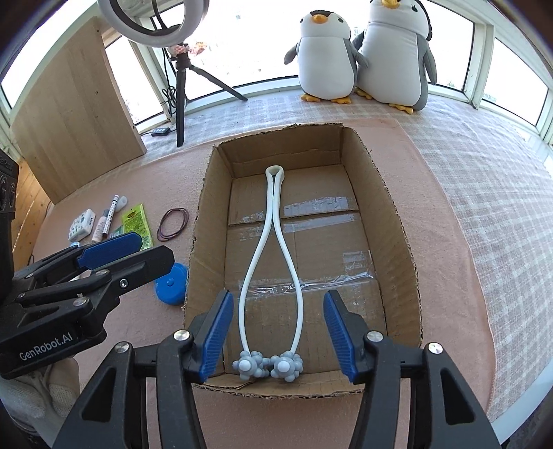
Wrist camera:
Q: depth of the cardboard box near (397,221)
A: About 6.0 inches
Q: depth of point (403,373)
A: About 2.4 inches
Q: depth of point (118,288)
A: About 3.4 inches
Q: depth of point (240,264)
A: About 8.9 inches
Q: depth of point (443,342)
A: About 5.9 inches
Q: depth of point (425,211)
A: About 8.7 inches
